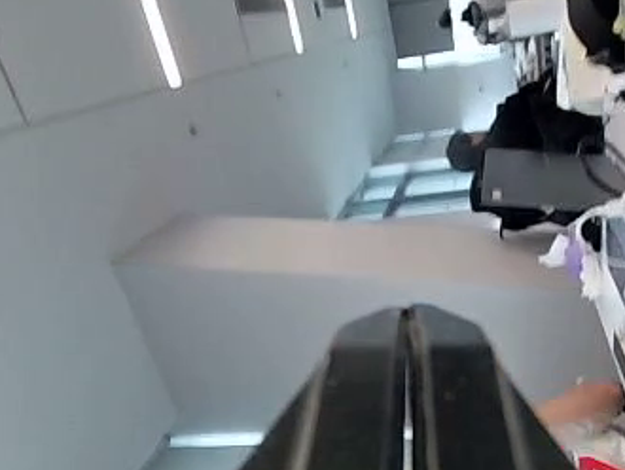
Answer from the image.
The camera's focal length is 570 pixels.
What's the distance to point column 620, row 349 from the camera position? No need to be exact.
The camera is 108cm from point column 620, row 349.

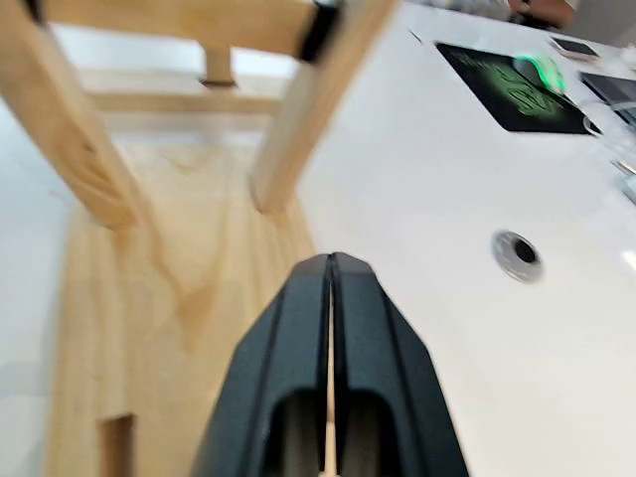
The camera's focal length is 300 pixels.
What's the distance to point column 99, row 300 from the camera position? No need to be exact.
The camera is 16cm from point column 99, row 300.

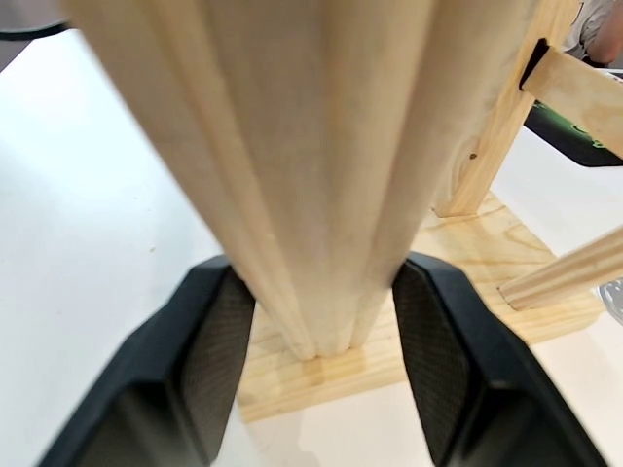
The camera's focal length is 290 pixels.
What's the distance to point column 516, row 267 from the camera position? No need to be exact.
The camera is 23cm from point column 516, row 267.

